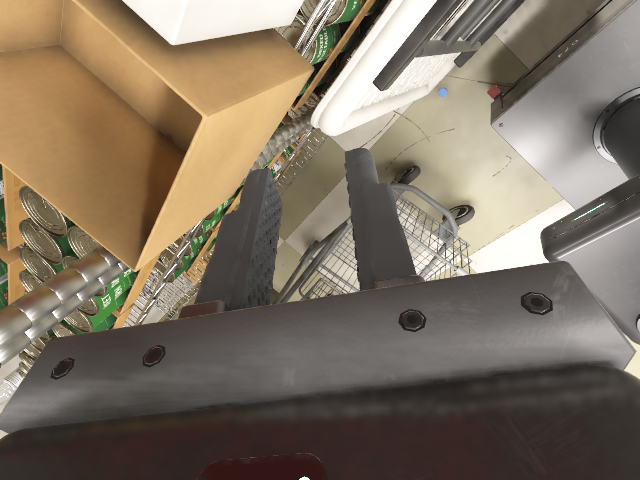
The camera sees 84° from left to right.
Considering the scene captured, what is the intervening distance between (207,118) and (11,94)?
30.2cm

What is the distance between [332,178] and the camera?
160.6cm

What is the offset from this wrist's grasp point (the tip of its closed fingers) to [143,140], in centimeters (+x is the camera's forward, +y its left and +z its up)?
(27.6, 21.1, 9.4)

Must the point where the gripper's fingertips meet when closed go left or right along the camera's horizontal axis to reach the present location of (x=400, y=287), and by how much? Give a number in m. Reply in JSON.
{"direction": "right", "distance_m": 0.019}

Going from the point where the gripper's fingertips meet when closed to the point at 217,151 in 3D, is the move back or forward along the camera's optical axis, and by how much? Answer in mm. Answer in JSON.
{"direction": "forward", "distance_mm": 123}

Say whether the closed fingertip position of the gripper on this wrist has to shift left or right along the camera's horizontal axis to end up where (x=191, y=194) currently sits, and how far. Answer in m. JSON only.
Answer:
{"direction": "left", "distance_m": 0.107}

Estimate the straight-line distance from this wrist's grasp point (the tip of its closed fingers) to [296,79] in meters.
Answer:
0.198

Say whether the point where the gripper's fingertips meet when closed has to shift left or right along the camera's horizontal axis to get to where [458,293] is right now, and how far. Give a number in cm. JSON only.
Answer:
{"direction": "right", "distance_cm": 2.9}

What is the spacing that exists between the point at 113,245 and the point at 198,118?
17.8cm

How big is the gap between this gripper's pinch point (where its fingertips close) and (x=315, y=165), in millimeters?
1484

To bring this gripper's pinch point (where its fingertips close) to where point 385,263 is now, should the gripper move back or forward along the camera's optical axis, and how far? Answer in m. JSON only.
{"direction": "back", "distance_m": 0.061}

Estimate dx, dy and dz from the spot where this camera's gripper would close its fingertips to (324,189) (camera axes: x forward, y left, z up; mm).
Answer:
(1502, -25, 211)

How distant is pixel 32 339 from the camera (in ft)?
1.030

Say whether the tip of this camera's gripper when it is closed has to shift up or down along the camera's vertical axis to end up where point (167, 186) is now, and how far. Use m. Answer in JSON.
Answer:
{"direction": "up", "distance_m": 0.036}

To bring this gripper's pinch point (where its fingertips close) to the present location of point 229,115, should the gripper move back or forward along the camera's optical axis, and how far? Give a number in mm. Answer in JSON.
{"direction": "forward", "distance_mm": 87}

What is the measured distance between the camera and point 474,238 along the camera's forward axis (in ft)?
4.941

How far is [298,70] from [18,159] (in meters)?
0.276

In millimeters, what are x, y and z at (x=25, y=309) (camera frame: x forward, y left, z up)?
(281, 235, -55)

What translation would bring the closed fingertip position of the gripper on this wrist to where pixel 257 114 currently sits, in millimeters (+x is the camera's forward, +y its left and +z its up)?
(139, 48, 77)

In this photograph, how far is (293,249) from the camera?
1.942 meters
